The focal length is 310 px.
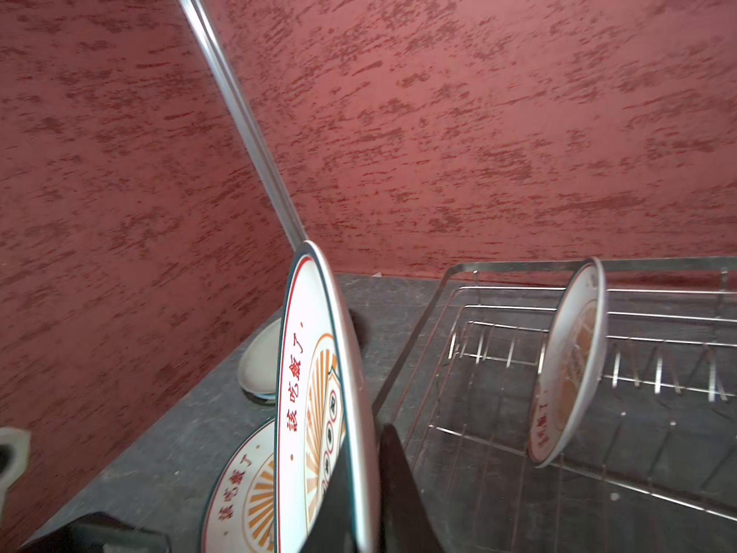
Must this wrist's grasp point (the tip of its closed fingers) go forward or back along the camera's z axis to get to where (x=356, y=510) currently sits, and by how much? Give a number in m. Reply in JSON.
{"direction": "back", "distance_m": 0.032}

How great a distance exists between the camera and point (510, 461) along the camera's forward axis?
1.075ft

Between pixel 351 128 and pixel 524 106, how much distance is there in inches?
11.84

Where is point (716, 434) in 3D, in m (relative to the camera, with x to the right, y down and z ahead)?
(0.317, 0.134, 0.289)

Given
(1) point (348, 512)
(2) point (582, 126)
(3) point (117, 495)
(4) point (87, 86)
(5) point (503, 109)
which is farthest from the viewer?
(4) point (87, 86)

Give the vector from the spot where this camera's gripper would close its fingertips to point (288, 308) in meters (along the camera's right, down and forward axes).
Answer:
(-0.049, -0.030, 0.100)

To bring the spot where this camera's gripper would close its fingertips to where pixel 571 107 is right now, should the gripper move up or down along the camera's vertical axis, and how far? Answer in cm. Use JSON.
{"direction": "up", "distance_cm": 24.8}

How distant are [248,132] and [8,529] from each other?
30.48 inches

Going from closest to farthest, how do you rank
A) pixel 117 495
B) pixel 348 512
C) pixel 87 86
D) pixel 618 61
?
pixel 348 512 < pixel 618 61 < pixel 117 495 < pixel 87 86

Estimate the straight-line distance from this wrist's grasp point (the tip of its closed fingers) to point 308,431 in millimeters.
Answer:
105

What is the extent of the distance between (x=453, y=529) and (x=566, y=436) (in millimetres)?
155

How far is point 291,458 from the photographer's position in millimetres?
201

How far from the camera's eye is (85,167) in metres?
0.522

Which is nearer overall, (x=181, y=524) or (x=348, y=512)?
(x=348, y=512)

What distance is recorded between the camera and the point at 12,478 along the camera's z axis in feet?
0.655

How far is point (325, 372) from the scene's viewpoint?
16.1 cm

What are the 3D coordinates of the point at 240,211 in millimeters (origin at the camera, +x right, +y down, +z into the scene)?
(-309, -147, 740)

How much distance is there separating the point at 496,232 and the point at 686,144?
0.245 meters

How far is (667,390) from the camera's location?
33.1 cm

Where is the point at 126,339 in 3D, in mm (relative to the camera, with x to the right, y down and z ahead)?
(-454, 110, 582)

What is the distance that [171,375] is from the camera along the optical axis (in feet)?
2.111

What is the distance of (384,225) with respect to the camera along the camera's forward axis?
0.680 metres

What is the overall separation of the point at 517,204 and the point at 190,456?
63.0cm

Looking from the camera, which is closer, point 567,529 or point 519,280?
point 567,529

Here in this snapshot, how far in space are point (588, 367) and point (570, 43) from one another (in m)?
0.357

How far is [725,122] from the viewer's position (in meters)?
0.329

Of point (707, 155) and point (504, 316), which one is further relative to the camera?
point (504, 316)
